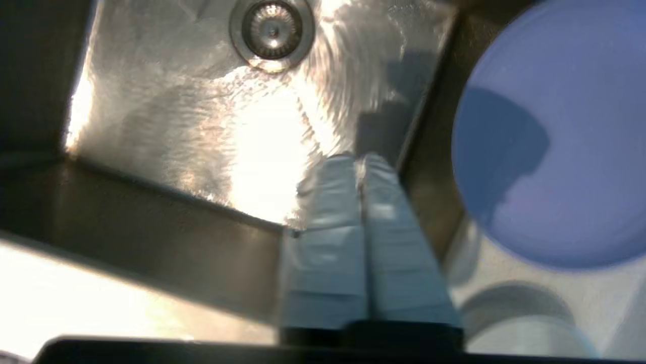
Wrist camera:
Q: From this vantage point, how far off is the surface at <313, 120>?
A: approx. 48.1 centimetres
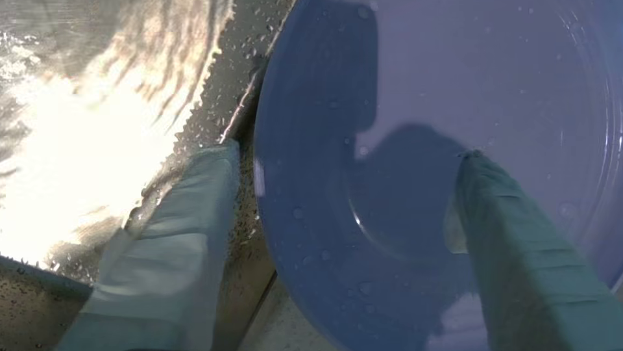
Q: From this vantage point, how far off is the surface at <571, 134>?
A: approx. 20.4 centimetres
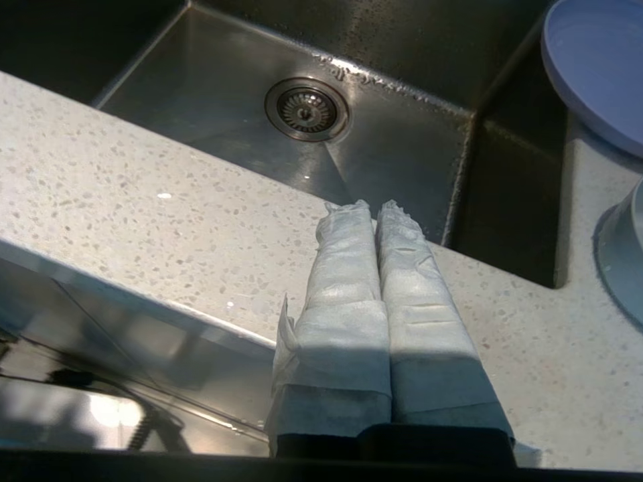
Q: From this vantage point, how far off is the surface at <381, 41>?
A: approx. 61.4 centimetres
